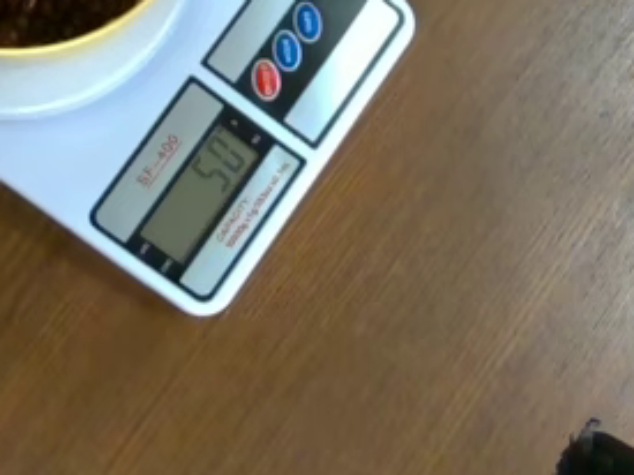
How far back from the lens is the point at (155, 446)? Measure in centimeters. 28.8 centimeters
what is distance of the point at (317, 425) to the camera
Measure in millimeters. 301 millimeters
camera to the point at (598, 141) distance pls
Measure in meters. 0.334 meters
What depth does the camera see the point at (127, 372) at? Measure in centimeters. 28.8 centimeters
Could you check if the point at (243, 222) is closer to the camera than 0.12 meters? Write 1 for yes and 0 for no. 0
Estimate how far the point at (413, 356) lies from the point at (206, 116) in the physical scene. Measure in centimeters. 12.7 centimeters
